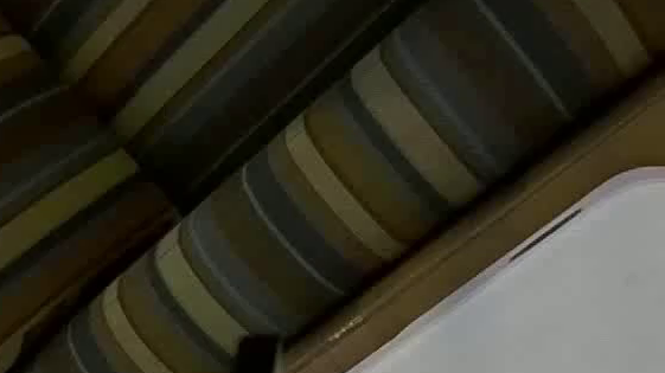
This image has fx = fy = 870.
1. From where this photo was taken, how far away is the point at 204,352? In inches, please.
26.0 in
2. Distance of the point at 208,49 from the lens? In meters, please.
0.807 m
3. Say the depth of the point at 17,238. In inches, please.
28.0 in
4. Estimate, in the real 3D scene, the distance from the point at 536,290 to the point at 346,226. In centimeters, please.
14.5 cm
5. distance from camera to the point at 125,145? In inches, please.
33.3 in
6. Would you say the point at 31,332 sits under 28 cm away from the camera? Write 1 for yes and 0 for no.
0
